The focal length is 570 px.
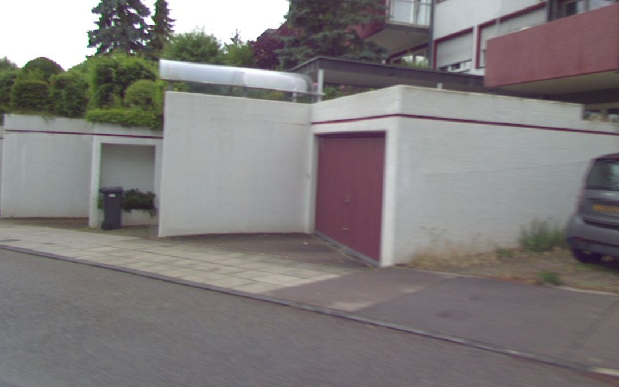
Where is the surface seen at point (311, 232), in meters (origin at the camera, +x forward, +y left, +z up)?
(12.30, -0.07, -0.80)

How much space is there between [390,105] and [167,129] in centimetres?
505

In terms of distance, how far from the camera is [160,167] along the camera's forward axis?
1397cm

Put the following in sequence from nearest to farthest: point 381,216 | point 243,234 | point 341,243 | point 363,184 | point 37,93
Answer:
1. point 381,216
2. point 363,184
3. point 341,243
4. point 243,234
5. point 37,93

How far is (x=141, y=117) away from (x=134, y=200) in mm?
1928

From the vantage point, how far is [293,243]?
10809 millimetres

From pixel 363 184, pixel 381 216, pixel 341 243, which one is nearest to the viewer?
pixel 381 216

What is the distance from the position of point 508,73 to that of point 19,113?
12987 millimetres

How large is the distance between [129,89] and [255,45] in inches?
702

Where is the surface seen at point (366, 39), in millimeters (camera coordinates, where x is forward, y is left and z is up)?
(19348, -1986, 5137)

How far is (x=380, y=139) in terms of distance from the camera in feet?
30.3

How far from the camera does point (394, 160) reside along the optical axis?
8.34m

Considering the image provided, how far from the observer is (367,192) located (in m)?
9.68

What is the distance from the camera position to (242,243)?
10.7 m

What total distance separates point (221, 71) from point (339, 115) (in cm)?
496

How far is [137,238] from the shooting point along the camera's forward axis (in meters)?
11.1

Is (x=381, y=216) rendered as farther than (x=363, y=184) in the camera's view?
No

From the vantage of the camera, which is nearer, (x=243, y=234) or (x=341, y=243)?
(x=341, y=243)

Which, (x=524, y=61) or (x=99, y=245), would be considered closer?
(x=99, y=245)

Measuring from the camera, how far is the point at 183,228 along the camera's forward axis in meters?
11.8

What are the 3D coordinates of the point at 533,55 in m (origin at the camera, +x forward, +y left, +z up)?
(11.70, -4.80, 2.86)

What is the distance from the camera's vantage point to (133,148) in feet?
47.1

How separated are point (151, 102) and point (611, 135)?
10388mm
